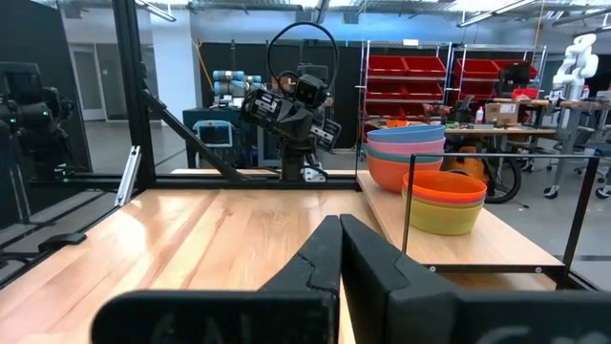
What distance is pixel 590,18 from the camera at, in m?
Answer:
4.526 m or so.
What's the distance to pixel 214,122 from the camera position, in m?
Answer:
It's 2.610 m away.
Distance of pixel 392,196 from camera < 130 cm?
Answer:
yep
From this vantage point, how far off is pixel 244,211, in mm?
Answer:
I'd say 636 mm.
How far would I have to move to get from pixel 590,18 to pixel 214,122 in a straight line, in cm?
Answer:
565.0 cm
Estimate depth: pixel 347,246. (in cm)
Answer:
It's roughly 8.5 cm from the lens.
